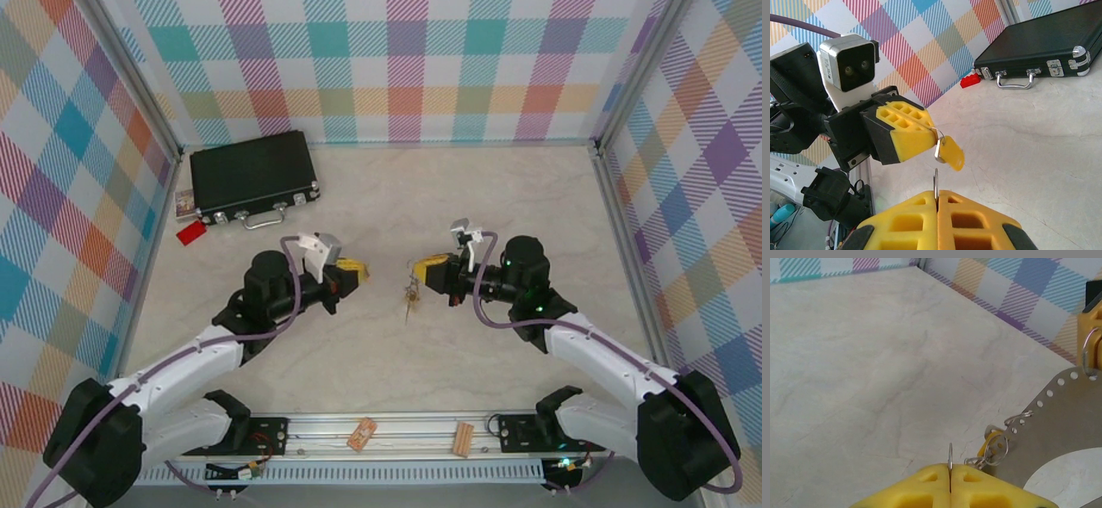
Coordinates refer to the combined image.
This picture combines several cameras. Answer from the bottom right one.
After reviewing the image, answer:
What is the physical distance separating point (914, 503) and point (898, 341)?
1.414 feet

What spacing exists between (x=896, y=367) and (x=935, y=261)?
0.539m

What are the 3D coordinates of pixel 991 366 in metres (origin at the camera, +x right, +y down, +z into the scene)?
(0.107, -0.032, 0.513)

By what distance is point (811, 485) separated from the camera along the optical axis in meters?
0.268

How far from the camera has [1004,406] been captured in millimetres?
437

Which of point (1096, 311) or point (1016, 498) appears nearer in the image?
point (1016, 498)

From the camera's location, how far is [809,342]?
419mm

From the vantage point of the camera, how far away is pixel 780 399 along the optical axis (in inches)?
12.99

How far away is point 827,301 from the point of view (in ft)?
1.694

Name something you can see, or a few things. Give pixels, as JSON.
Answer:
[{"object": "keyring", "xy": [996, 449]}]

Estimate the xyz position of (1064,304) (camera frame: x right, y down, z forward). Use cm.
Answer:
(32.6, -19.8, 65.7)

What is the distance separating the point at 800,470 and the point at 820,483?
0.025 m

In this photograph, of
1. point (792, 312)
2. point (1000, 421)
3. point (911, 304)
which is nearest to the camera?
point (1000, 421)

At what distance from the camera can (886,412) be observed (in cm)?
36.0

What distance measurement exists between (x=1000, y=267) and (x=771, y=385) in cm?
62.5

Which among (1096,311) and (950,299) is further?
(950,299)

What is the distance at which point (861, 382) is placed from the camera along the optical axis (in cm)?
38.7

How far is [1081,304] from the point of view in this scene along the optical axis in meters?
0.634
